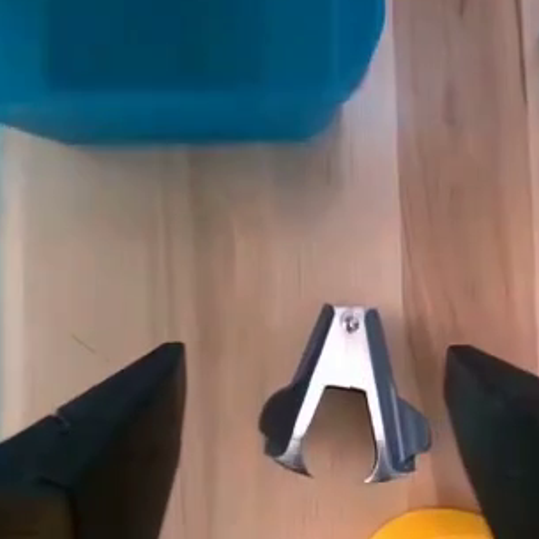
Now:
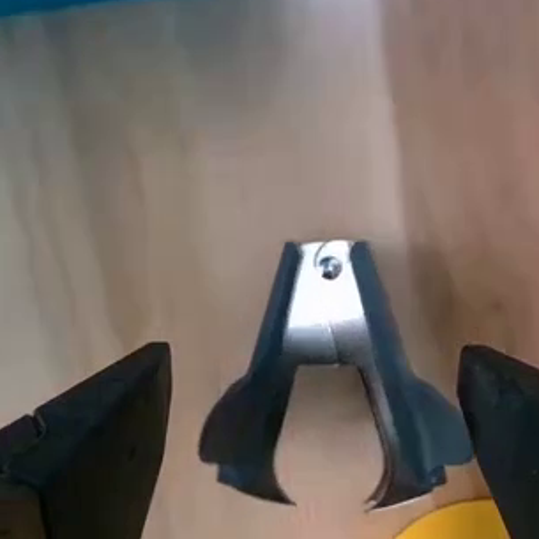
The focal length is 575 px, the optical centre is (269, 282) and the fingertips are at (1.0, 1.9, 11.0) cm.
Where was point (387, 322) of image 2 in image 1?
[385, 362]
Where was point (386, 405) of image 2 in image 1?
[379, 415]
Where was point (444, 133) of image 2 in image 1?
[434, 249]
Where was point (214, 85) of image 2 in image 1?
[290, 203]
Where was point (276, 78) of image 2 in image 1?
[331, 203]
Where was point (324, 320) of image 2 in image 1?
[343, 357]
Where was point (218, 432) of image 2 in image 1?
[270, 416]
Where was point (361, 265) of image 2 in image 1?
[371, 324]
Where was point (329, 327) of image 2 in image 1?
[346, 362]
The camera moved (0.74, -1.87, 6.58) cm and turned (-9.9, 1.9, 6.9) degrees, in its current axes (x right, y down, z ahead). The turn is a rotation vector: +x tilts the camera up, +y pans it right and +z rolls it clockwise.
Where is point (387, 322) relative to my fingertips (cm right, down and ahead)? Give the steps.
Match in image 1: (385, 362)
Lens distortion: small
With the camera's turn undone = (385, 362) rotated by (9.9, -1.9, -6.9) degrees = (367, 249)
Shift in y = 249 - 322 = -73 px
Pixels from centre = 249 - 282 = -33 px
Depth = (focal length * move down - pixels from centre * move ahead) / shift = (575 * (-1.87) - (-33) * 6.58) / (-73) = (-1075.25 - (-217.14)) / (-73) = -858.11 / (-73) = 11.8 cm
Right of the camera = (x - centre x) * depth / focal length = (387 - 269) * 11.8 / 575 = 2.4 cm
Down from the camera = (y - centre y) * depth / focal length = (322 - 282) * 11.8 / 575 = 0.8 cm
From the fingertips = (right, down, depth) - fingertips = (2.4, 0.8, 11.8) - (1.0, 1.9, 11.0) = (1.4, -1.1, 0.8) cm
Is that point where the fingertips would close? maybe
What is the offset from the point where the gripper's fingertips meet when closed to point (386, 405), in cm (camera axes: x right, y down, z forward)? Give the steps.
Match in image 1: (379, 415)
Lens distortion: small
With the camera's turn undone = (379, 415) rotated by (9.9, -1.9, -6.9) degrees = (366, 301)
Shift in y = 301 - 405 = -104 px
Pixels from centre = 301 - 282 = 19 px
Depth = (focal length * move down - pixels from centre * move ahead) / shift = (575 * (-1.87) - 19 * 6.58) / (-104) = (-1075.25 - 125.02) / (-104) = -1200.27 / (-104) = 11.5 cm
Right of the camera = (x - centre x) * depth / focal length = (386 - 269) * 11.5 / 575 = 2.3 cm
Down from the camera = (y - centre y) * depth / focal length = (405 - 282) * 11.5 / 575 = 2.5 cm
From the fingertips = (right, down, depth) - fingertips = (2.3, 2.5, 11.5) - (1.0, 1.9, 11.0) = (1.3, 0.6, 0.5) cm
Is that point where the fingertips would close? yes
